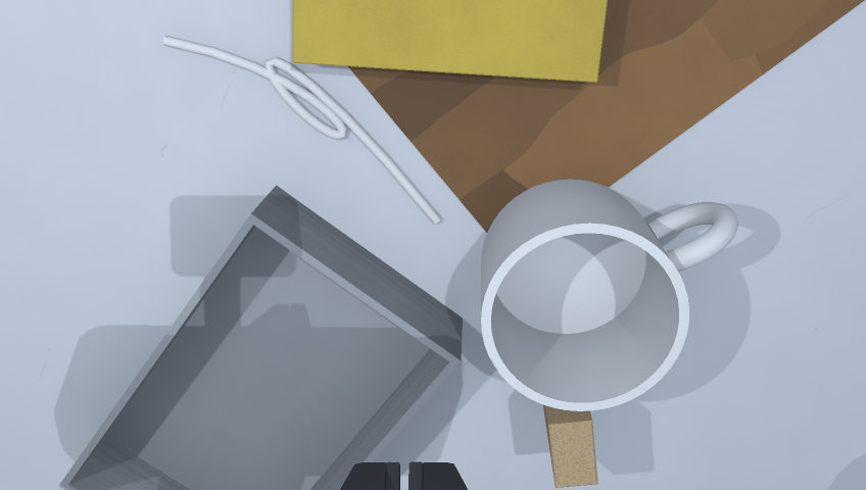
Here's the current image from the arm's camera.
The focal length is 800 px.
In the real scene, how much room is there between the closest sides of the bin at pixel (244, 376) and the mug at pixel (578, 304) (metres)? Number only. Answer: 0.018
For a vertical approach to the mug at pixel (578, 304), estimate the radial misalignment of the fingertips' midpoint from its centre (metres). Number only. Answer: 0.096
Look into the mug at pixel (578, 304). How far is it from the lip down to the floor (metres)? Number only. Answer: 0.066
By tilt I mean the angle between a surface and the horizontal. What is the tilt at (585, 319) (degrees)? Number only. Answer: 0
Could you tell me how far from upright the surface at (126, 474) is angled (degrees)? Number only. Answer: 0
